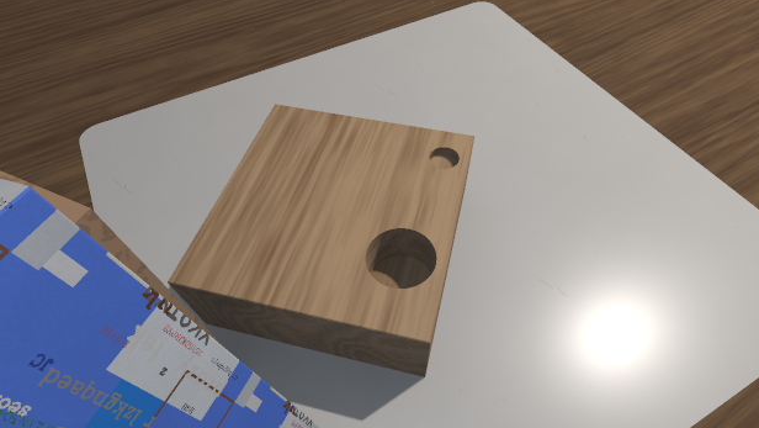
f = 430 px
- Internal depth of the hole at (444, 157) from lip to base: 6 millimeters
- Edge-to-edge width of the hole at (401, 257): 35 millimeters
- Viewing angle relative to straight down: 38°
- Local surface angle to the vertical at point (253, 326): 0°
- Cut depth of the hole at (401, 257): 26 millimeters
